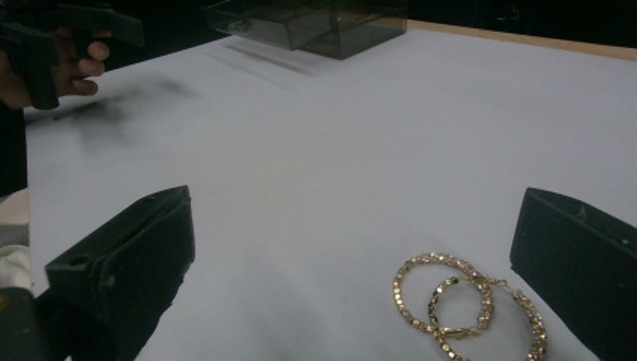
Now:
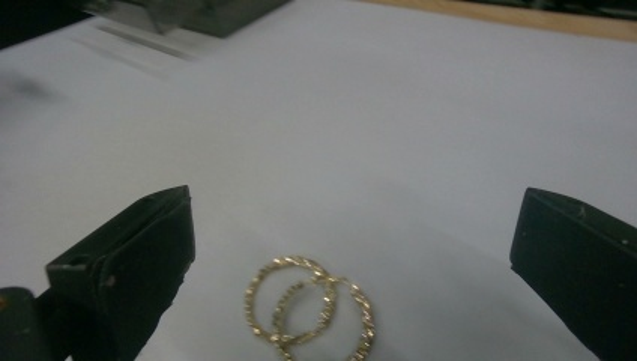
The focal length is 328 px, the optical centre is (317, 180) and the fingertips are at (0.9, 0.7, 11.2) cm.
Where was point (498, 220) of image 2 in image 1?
out of view
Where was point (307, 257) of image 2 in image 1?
[457, 257]
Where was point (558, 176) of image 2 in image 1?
out of view
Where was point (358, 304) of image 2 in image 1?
[522, 307]
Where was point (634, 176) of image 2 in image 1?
out of view
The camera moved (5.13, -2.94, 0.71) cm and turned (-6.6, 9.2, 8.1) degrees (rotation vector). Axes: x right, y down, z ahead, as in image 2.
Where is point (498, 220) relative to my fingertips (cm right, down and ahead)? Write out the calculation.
In image 1: out of view, so can't triangulate
Estimated depth ≈ 17.4 cm
Right of the camera = (x - centre x) × depth / focal length = (498 - 317) × 17.4 / 328 = 9.6 cm
Down from the camera = (y - centre y) × depth / focal length = (220 - 180) × 17.4 / 328 = 2.1 cm
From the fingertips = (right, down, depth) - fingertips = (9.6, 2.1, 17.4) - (0.9, 0.7, 11.2) = (8.7, 1.4, 6.2) cm
Is that point where the fingertips would close? no
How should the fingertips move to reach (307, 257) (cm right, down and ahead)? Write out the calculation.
In image 1: (457, 257)
Lens distortion: small
Without the rotation = (457, 257) rotated by (6.6, -9.2, -8.1) degrees = (403, 200)
Disparity in x = 403 - 307 = 96 px
Pixels from centre = 403 - 317 = 86 px
Depth = (focal length × move right - pixels from centre × move ahead) / disparity = (328 × 5.13 - 86 × 0.71) / 96 = (1682.64 - 61.06) / 96 = 1621.58 / 96 = 16.9 cm
Right of the camera = (x - centre x) × depth / focal length = (307 - 317) × 16.9 / 328 = -0.5 cm
Down from the camera = (y - centre y) × depth / focal length = (257 - 180) × 16.9 / 328 = 4.0 cm
From the fingertips = (right, down, depth) - fingertips = (-0.5, 4.0, 16.9) - (0.9, 0.7, 11.2) = (-1.4, 3.3, 5.7) cm
Is that point where the fingertips would close? no
